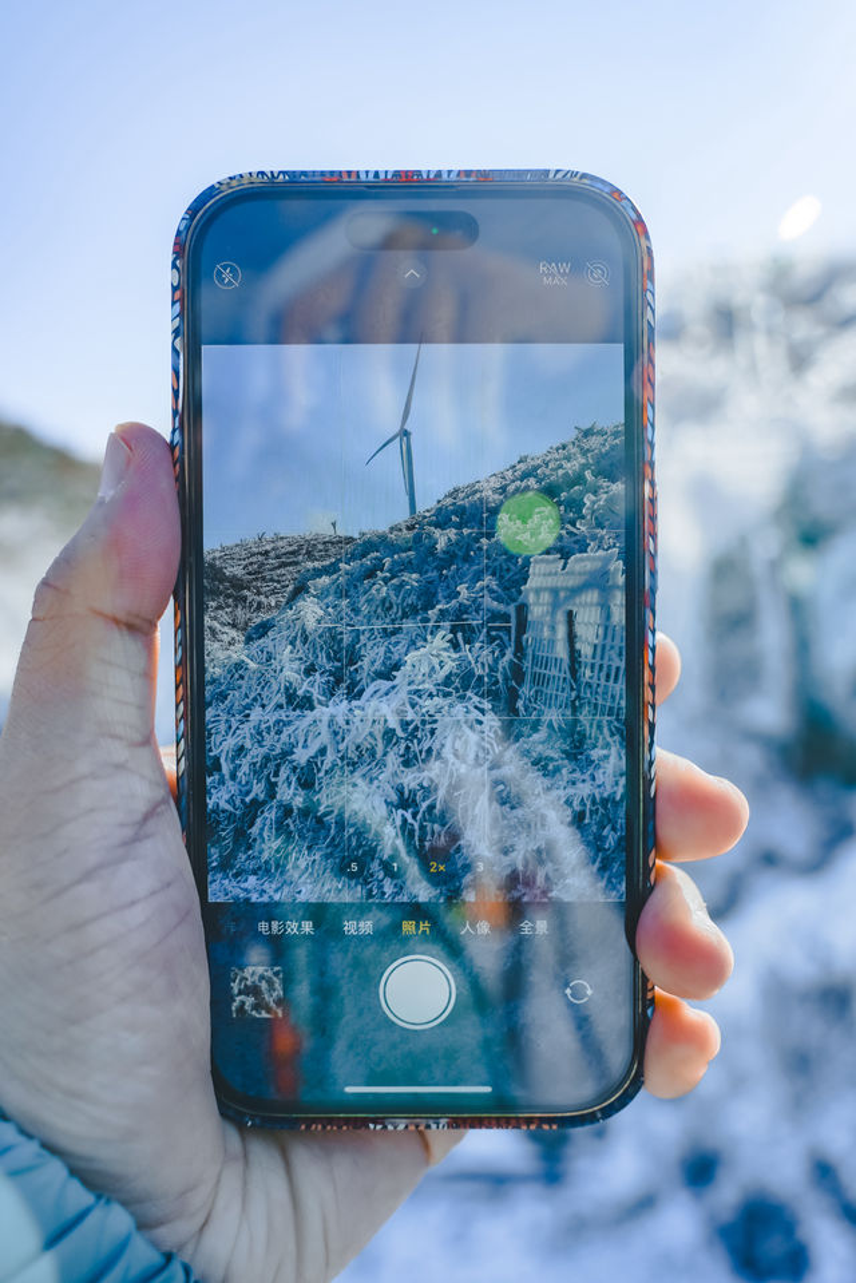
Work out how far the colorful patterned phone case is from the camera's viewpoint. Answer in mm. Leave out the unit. 148
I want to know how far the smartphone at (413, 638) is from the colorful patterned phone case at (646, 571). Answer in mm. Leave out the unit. 41
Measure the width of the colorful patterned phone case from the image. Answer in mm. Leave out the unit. 81
